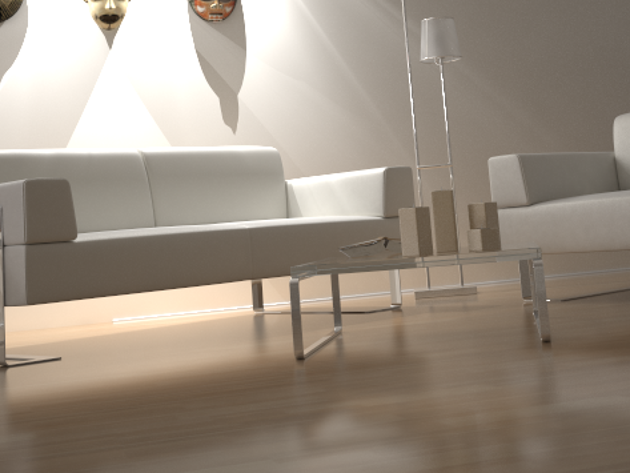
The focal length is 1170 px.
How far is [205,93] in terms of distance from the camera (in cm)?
584

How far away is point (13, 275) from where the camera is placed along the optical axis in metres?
3.81

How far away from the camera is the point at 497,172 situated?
4.64m

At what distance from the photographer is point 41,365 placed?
380 centimetres

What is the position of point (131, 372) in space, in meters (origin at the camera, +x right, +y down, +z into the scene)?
(-0.51, 0.36, 3.37)

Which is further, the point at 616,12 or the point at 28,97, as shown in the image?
the point at 616,12

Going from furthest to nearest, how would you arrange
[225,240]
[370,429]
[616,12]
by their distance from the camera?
[616,12] > [225,240] > [370,429]

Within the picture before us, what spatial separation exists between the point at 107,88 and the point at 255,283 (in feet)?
3.97

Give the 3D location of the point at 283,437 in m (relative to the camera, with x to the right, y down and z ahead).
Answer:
(-0.05, 0.34, 2.10)

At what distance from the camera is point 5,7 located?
554cm

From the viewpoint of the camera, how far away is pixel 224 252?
4.25 meters

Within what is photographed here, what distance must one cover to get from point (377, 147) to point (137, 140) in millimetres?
1237

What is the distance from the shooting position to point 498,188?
4639 millimetres

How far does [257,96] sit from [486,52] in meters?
1.31

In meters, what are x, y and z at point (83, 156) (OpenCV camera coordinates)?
(-0.91, -0.32, 4.65)

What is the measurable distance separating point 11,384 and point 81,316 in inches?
92.6

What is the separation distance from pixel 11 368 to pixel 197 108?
231cm

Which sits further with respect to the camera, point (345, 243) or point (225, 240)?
point (345, 243)

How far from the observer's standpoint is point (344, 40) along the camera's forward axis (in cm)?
605

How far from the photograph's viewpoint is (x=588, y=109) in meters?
6.43

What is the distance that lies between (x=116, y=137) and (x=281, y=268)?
1.66 metres

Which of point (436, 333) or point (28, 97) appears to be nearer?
point (436, 333)

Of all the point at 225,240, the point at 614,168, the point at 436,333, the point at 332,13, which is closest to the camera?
the point at 436,333
